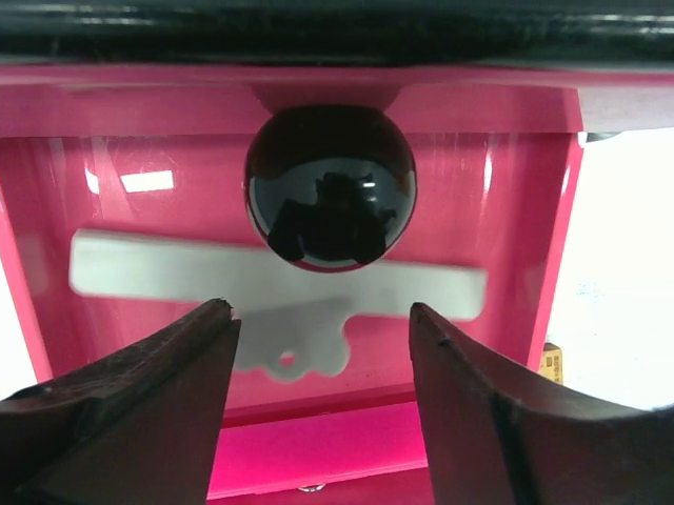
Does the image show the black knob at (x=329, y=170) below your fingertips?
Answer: no
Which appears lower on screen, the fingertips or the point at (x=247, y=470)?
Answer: the point at (x=247, y=470)
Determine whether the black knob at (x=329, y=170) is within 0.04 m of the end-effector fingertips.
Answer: no
